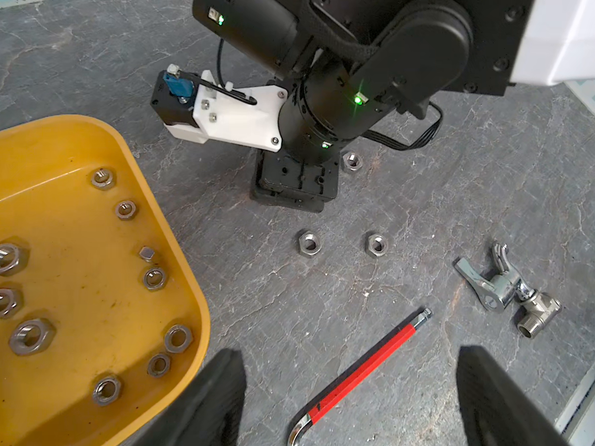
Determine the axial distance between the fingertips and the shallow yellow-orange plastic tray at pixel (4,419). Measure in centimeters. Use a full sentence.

The remaining forward travel before the fingers are even with the shallow yellow-orange plastic tray at pixel (4,419) is 8.3 cm.

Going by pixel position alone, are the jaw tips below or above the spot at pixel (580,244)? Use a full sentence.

The jaw tips appear below the spot at pixel (580,244) in the camera image.

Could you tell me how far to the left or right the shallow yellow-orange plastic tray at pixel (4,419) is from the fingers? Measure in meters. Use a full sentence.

Lining my fingers up with the shallow yellow-orange plastic tray at pixel (4,419) takes a sideways move of 0.255 m left.

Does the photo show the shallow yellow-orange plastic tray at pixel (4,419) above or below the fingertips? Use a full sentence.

The shallow yellow-orange plastic tray at pixel (4,419) appears below the fingertips in the photo.

